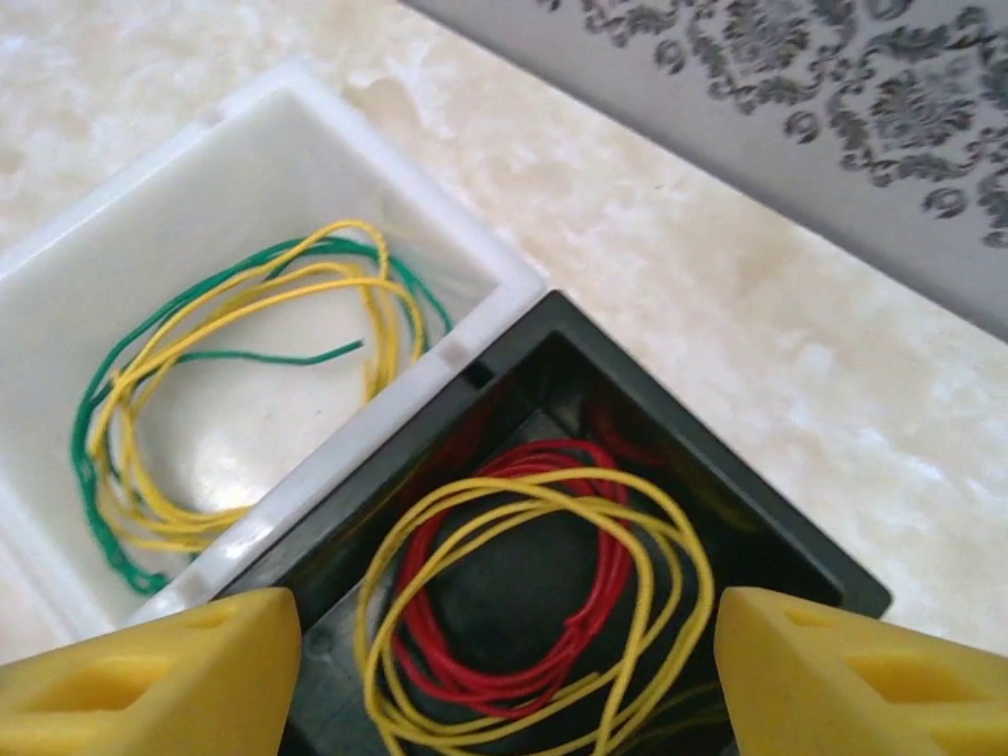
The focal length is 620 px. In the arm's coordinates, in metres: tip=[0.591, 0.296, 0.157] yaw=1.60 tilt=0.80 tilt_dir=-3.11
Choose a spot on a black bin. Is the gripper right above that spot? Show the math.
Black bin: at (728, 473)
Going straight down, the gripper lands at: (505, 613)
Error right in the picture ≈ 0.059 m
Error up in the picture ≈ 0.035 m
Picture right, in the arm's axes = (cos(yaw), sin(yaw)) = (cos(1.60), sin(1.60)) = (-0.029, 1.000)
Picture up, in the arm's axes = (-sin(yaw), cos(yaw)) = (-1.000, -0.029)
Move = error right × picture right + error up × picture up = 0.059 × (-0.029, 1.000) + 0.035 × (-1.000, -0.029) = (-0.037, 0.058) m
Target = tip + move = (0.591, 0.296) + (-0.037, 0.058) = (0.554, 0.354) m
Distance to move = √((-0.037)² + 0.058²) = 0.069 m
Lined up (within 0.02 m)? 0.069 ≥ 0.02, so no
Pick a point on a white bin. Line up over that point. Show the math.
White bin: at (426, 181)
Going straight down, the gripper lands at: (505, 613)
Error right in the picture ≈ -0.025 m
Error up in the picture ≈ 0.133 m
Picture right, in the arm's axes = (cos(yaw), sin(yaw)) = (cos(1.60), sin(1.60)) = (-0.029, 1.000)
Picture up, in the arm's axes = (-sin(yaw), cos(yaw)) = (-1.000, -0.029)
Move = error right × picture right + error up × picture up = -0.025 × (-0.029, 1.000) + 0.133 × (-1.000, -0.029) = (-0.132, -0.029) m
Target = tip + move = (0.591, 0.296) + (-0.132, -0.029) = (0.459, 0.267) m
Distance to move = √((-0.132)² + (-0.029)²) = 0.135 m
Lined up before the move (within 0.02 m)? 0.135 ≥ 0.02, so no
